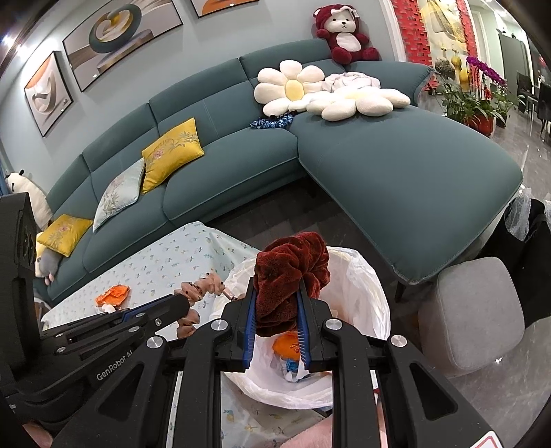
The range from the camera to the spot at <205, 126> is 47.2 inches.
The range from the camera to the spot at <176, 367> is 2.4 inches.
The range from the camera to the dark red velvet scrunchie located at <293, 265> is 4.4 inches.
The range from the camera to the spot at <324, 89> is 44.7 inches.
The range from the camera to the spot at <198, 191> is 34.9 inches.
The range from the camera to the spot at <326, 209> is 42.3 inches.
